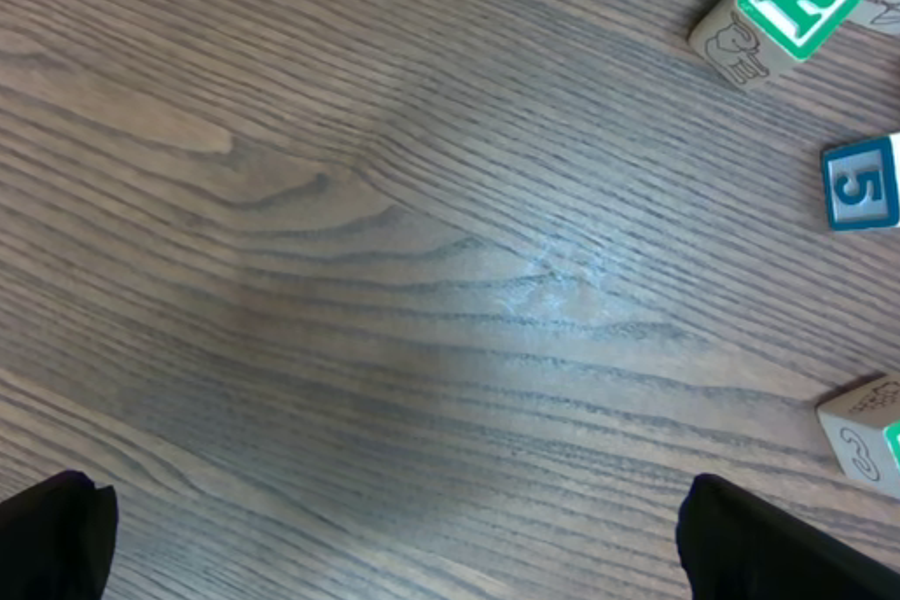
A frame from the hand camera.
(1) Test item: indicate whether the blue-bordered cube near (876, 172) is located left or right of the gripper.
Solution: Right
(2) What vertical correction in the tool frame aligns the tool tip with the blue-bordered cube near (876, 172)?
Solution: Up 3.0 centimeters
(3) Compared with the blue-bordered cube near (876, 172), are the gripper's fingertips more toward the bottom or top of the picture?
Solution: Bottom
